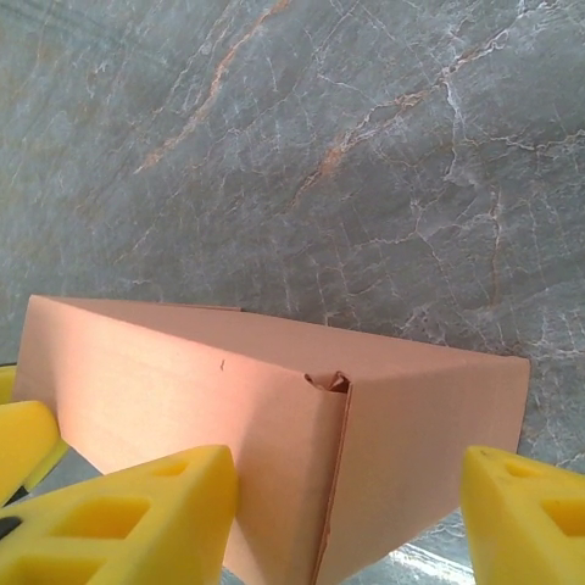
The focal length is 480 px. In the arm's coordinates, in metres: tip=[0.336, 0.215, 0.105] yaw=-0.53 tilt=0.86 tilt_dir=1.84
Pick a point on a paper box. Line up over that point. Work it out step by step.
Paper box: pixel (347, 427)
Going straight down, the gripper lands at: (348, 467)
Gap right in the image ≈ 0.006 m
Gap up in the image ≈ 0.009 m
Image right, in the arm's axes = (cos(yaw), sin(yaw)) = (cos(-0.53), sin(-0.53)) = (0.863, -0.506)
Image up, in the arm's axes = (-sin(yaw), cos(yaw)) = (0.506, 0.863)
Move = gap right * image right + gap up * image up = 0.006 * (0.863, -0.506) + 0.009 * (0.506, 0.863) = (0.010, 0.005) m
Target = tip + move = (0.336, 0.215) + (0.010, 0.005) = (0.346, 0.220) m
Distance to move = sqrt(0.010^2 + 0.005^2) = 0.011 m
Lined up to begin with (within 0.02 m)? 0.011 < 0.02, so yes
